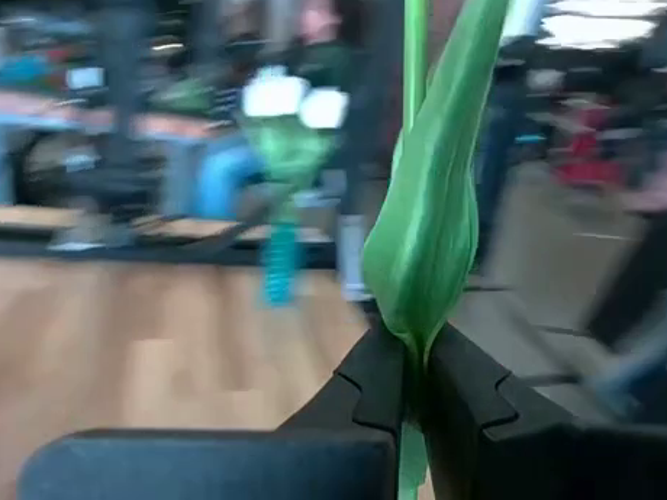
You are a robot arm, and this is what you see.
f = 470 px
point column 593, row 318 z distance from camera	99.9 inches.
distance point column 22, row 145 to point column 384, row 351	82.7 inches.
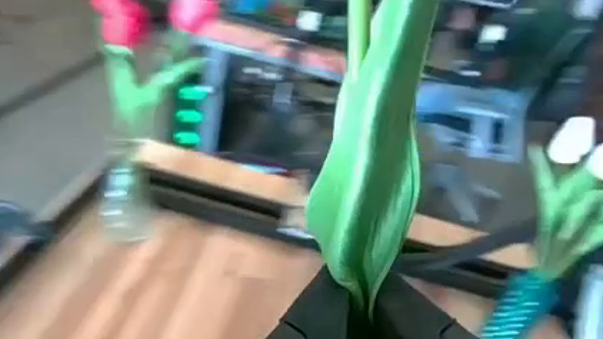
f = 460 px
point column 172, row 156 z distance from camera	32.9 inches.
distance point column 193, row 99 to point column 109, row 212	65.0 inches.
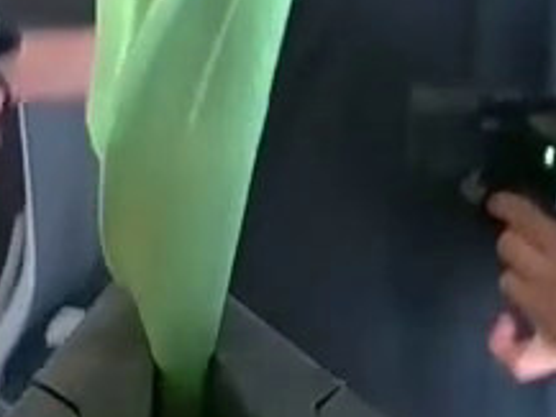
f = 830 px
point column 44, row 249 z distance from camera	55.3 inches.
distance point column 418, row 42 to point column 408, row 60	0.5 inches.
